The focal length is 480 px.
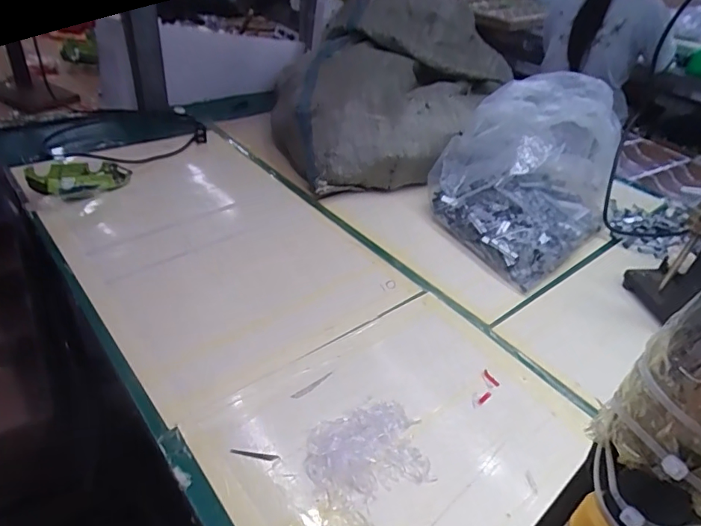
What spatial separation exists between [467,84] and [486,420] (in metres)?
0.71

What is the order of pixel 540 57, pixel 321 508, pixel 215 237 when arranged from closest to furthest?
pixel 321 508 < pixel 215 237 < pixel 540 57

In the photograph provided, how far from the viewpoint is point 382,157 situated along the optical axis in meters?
0.72

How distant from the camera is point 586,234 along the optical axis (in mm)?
699

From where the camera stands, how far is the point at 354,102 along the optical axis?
2.433 feet

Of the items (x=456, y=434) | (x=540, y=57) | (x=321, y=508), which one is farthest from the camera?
(x=540, y=57)

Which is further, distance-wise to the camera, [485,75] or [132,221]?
[485,75]

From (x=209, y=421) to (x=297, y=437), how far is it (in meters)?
0.08

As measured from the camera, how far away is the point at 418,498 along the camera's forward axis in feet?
1.25

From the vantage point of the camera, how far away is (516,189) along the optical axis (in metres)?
0.76

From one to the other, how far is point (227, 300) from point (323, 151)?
299mm

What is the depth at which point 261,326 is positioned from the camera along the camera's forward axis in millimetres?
499

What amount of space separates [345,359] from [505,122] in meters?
0.41

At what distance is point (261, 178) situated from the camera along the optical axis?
74.5cm

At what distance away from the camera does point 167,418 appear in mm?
408

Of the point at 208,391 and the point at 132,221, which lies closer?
the point at 208,391

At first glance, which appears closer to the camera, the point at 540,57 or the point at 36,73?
the point at 36,73

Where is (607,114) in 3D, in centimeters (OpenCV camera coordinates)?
(35.4, -20.5, 66.1)

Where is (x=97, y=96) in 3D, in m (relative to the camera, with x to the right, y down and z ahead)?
(-0.473, -0.311, 0.896)

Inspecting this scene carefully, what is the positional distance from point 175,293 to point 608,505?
0.45 m

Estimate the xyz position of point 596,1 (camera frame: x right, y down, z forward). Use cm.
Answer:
(91.7, -97.5, 178.3)

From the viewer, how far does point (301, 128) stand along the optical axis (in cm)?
74.0

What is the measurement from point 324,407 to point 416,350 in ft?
0.39
